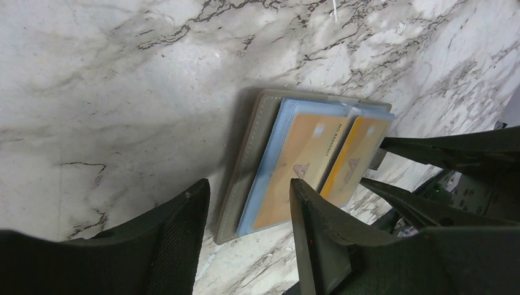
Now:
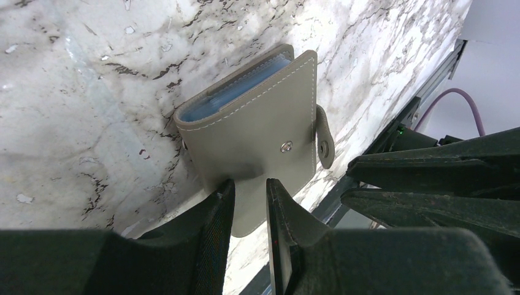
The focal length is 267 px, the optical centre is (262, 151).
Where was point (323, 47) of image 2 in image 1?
[400, 108]
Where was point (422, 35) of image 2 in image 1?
[468, 113]
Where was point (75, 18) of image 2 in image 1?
[308, 75]
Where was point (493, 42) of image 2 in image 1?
out of view
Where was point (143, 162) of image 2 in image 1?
moved
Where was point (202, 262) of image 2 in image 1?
on the gripper
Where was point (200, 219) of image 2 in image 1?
on the gripper
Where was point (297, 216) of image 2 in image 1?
on the gripper
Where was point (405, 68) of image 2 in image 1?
hidden
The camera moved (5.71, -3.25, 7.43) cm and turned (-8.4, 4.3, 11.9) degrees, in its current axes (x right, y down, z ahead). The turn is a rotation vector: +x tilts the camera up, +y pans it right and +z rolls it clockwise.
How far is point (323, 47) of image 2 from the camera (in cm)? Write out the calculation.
Same point in image 1: (400, 108)
Lens distortion: small
Without the rotation = (400, 108) rotated by (8.4, -4.3, -11.9) degrees = (365, 43)
Parallax in x = 365 − 323 = 42 px
Pixels from centre = 365 − 262 = 103 px
Depth = (focal length × move right − pixels from centre × move ahead) ÷ parallax = (267 × 5.71 − 103 × 7.43) ÷ 42 = (1524.57 − 765.29) ÷ 42 = 759.28 ÷ 42 = 18.1 cm
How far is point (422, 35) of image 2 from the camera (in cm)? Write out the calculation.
Same point in image 1: (468, 113)
Lens distortion: small
Without the rotation = (468, 113) rotated by (8.4, -4.3, -11.9) degrees = (430, 35)
Parallax in x = 430 − 422 = 8 px, too small to triangulate
Depth by eye ≈ 33.2 cm
